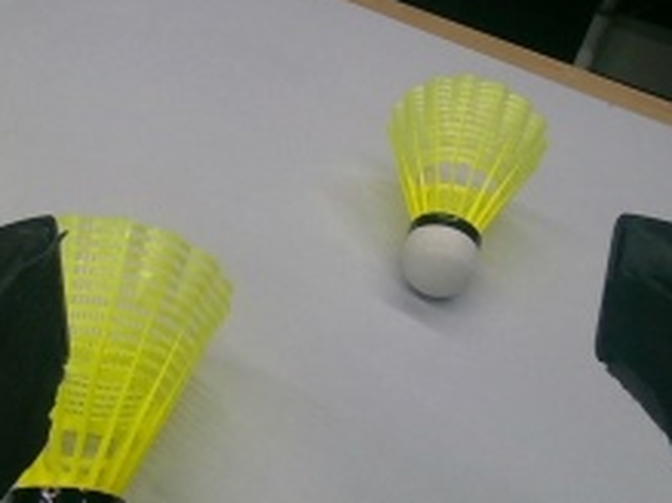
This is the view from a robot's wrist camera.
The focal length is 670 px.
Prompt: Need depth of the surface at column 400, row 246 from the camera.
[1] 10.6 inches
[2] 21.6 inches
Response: [1] 10.6 inches

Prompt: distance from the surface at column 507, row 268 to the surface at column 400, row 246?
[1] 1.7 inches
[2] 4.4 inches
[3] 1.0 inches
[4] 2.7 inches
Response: [1] 1.7 inches

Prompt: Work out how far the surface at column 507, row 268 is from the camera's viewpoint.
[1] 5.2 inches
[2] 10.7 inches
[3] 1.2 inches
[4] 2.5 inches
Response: [2] 10.7 inches

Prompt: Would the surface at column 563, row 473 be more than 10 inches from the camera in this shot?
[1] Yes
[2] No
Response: [2] No

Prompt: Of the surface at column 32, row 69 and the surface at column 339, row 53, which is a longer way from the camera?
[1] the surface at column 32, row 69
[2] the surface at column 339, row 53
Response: [2] the surface at column 339, row 53

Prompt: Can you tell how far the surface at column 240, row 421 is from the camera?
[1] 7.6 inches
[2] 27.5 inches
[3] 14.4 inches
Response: [1] 7.6 inches

